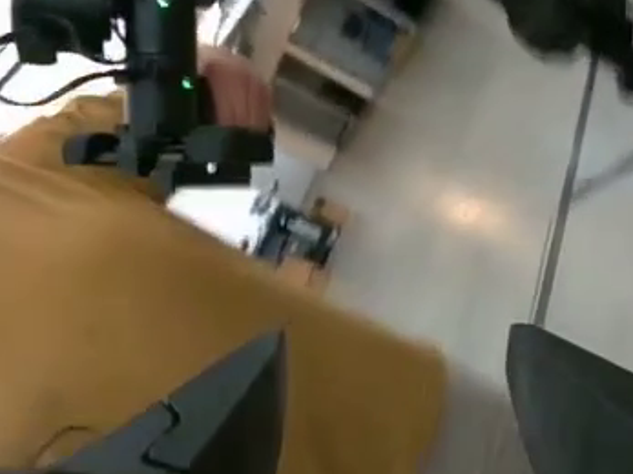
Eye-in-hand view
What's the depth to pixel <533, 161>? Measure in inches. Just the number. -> 118.3
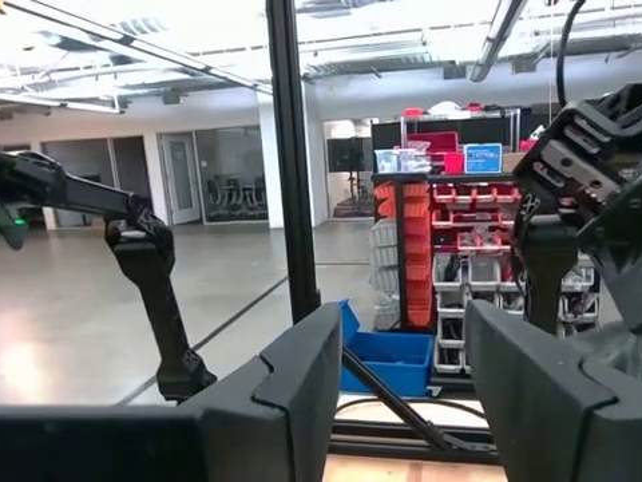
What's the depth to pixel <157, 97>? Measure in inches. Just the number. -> 239.0
